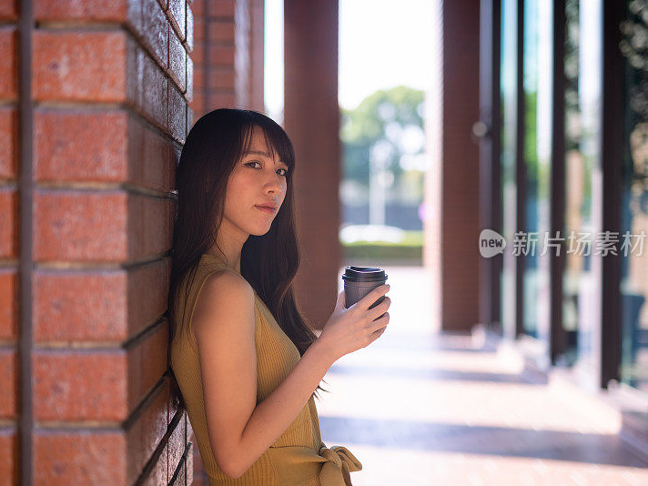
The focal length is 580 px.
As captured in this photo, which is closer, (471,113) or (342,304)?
(342,304)

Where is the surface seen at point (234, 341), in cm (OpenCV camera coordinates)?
(-16, 18, 107)

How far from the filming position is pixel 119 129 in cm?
75

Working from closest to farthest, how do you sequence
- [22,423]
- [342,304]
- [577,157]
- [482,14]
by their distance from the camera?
[22,423]
[342,304]
[577,157]
[482,14]

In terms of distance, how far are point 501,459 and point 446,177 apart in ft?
16.0

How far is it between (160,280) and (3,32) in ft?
1.49

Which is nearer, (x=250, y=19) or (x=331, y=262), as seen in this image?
(x=250, y=19)

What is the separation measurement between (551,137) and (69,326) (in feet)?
17.2

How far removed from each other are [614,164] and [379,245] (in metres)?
18.0

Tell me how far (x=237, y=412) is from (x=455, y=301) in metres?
6.83

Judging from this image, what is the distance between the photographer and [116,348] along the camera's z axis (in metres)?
0.76

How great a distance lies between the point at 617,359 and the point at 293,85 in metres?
5.07

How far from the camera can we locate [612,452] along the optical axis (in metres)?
3.41

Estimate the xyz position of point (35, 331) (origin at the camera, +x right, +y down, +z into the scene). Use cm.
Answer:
(-37, 11, 74)

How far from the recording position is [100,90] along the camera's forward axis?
741mm

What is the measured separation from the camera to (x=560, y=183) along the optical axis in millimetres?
5175

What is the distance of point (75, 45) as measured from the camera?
736 millimetres

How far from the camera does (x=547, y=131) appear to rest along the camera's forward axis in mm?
5460

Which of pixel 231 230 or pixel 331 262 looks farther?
pixel 331 262

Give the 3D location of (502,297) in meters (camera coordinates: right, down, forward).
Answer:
(2.13, 0.65, 6.95)

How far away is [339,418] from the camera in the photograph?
4060 millimetres

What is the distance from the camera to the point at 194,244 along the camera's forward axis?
3.96 feet

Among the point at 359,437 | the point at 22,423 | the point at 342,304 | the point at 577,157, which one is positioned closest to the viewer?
the point at 22,423
